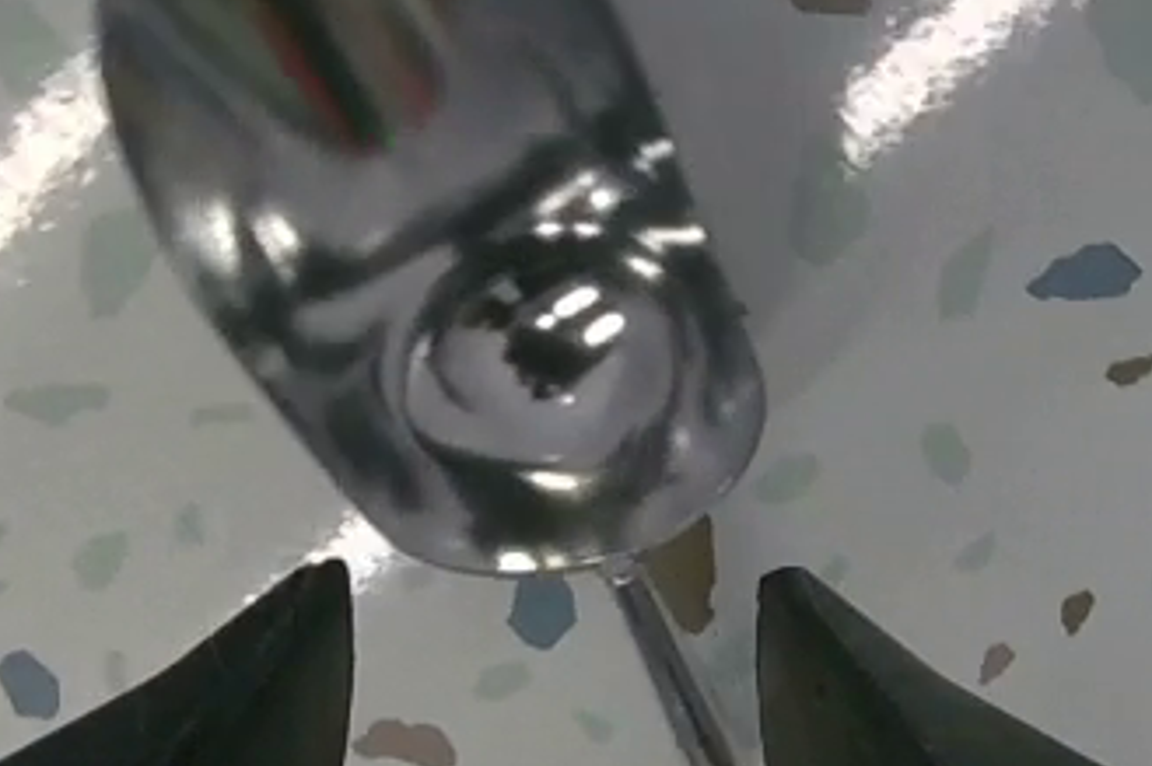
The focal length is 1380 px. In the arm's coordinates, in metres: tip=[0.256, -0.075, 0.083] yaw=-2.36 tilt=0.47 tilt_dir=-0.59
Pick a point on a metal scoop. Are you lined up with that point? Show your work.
Metal scoop: at (400, 152)
Going straight down, the gripper lands at: (583, 446)
Gap right in the image ~ -0.017 m
Gap up in the image ~ 0.045 m
Image right, in the arm's axes = (cos(yaw), sin(yaw)) = (cos(-2.36), sin(-2.36)) = (-0.710, -0.704)
Image up, in the arm's axes = (-sin(yaw), cos(yaw)) = (0.704, -0.710)
Move = gap right * image right + gap up * image up = -0.017 * (-0.710, -0.704) + 0.045 * (0.704, -0.710) = (0.044, -0.020) m
Target = tip + move = (0.256, -0.075) + (0.044, -0.020) = (0.300, -0.095) m
Distance to move = sqrt(0.044**2 + (-0.020)**2) = 0.048 m
Lined up (within 0.02 m)? 0.048 >= 0.02, so no
